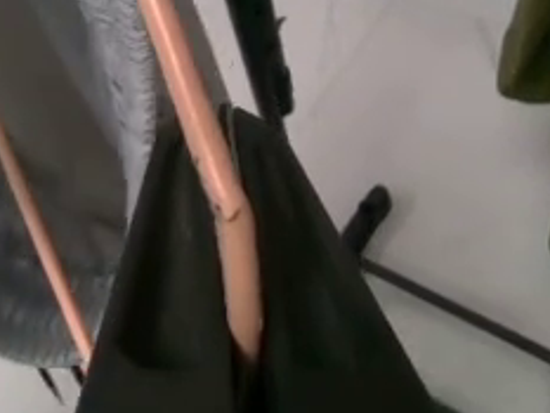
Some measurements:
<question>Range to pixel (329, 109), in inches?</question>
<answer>Estimated at 56 in.</answer>
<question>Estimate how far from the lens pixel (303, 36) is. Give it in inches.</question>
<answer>Estimated at 60 in.</answer>
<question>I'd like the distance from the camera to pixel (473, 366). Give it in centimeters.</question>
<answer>117 cm or so.</answer>
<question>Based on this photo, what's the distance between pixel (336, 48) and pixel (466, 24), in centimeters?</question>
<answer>Looks like 24 cm.</answer>
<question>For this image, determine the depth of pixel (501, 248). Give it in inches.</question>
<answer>49 in.</answer>
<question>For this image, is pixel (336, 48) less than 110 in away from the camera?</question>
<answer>yes</answer>
